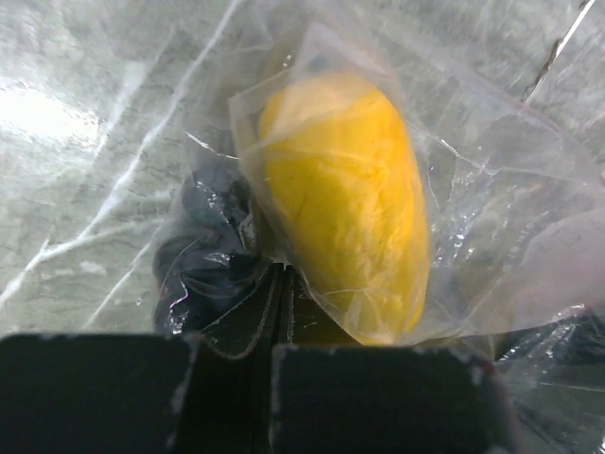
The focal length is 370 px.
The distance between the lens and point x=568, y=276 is 0.20 m.
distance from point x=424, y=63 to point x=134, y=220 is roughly 0.12 m
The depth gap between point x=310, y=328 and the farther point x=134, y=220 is 0.05 m.
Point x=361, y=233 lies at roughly 0.12 m from the camera.
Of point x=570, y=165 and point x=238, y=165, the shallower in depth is point x=238, y=165.
